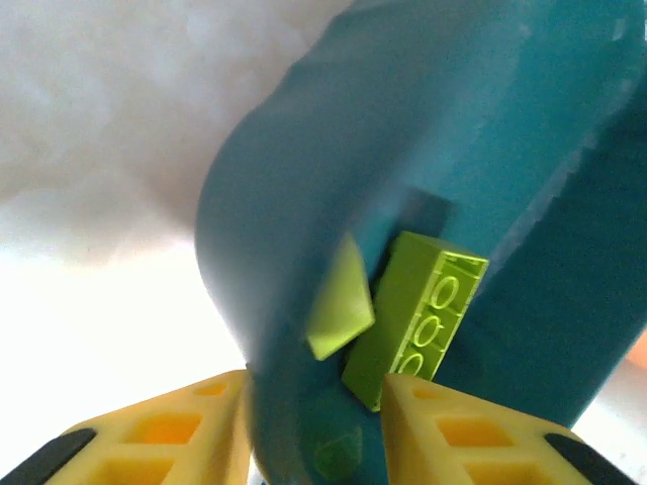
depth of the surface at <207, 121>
11.6 centimeters
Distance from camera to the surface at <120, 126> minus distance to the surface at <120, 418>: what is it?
3.8 centimeters
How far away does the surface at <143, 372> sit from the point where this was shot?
12.7 centimeters
